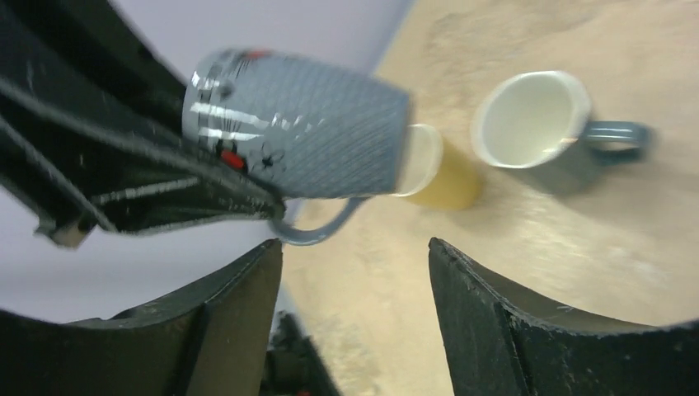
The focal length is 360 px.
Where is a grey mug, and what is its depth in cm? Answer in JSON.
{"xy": [299, 120], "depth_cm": 13.8}
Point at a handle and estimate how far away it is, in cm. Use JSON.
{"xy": [602, 131], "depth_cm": 24.3}
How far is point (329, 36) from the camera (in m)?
0.625
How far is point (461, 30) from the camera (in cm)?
50.8
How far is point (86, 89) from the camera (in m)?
0.123
